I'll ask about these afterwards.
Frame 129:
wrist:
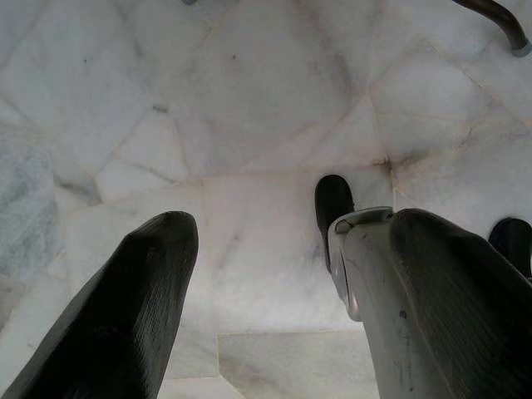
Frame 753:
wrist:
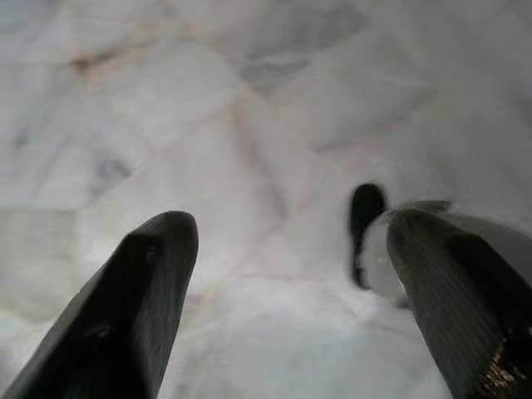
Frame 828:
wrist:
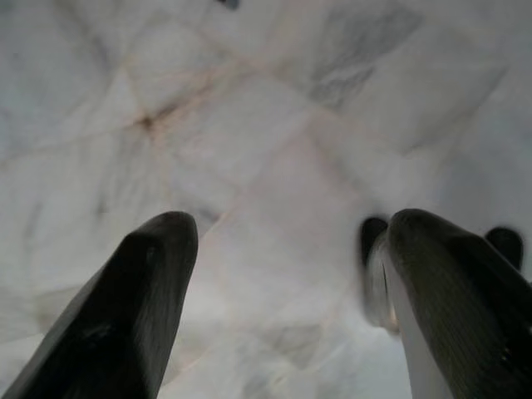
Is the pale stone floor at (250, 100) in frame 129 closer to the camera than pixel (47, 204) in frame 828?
Yes

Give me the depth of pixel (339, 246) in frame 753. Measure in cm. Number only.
63.0

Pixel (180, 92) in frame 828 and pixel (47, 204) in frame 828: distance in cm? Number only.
44.1

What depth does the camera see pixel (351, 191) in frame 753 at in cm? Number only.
62.8

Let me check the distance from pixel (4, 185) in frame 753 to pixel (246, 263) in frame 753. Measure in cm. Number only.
61.7

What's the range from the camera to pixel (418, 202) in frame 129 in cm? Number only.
63.8

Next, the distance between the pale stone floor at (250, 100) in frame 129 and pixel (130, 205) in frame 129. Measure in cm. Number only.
33.3

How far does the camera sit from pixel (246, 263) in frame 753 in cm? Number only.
65.7

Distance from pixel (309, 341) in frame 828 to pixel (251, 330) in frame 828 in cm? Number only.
11.8

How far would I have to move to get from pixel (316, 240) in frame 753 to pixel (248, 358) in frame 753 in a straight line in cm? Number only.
26.9

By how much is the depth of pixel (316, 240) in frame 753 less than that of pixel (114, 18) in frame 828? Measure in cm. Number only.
18.3

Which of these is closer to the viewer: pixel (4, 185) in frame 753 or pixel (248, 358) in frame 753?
pixel (248, 358) in frame 753

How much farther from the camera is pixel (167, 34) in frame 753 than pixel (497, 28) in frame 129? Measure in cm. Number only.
12.3

